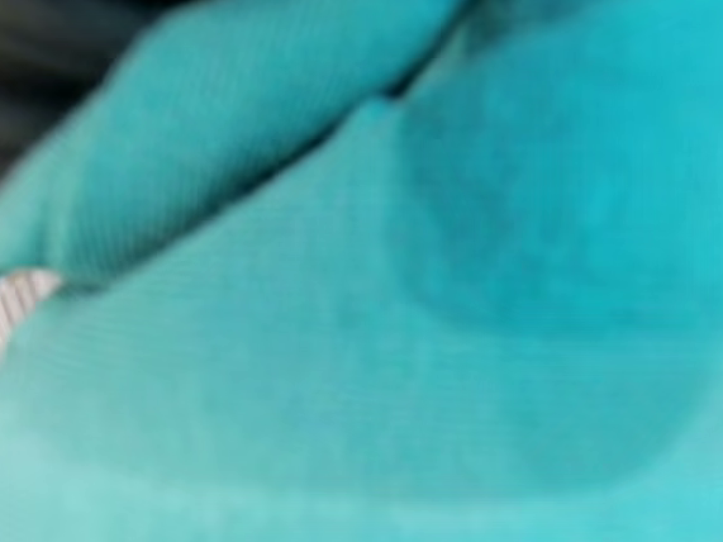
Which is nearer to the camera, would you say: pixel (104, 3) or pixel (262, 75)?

pixel (262, 75)

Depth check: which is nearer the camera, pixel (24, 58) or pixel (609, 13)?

pixel (609, 13)

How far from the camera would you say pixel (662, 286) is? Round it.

2 inches

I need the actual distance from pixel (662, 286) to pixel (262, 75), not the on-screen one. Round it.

2 inches

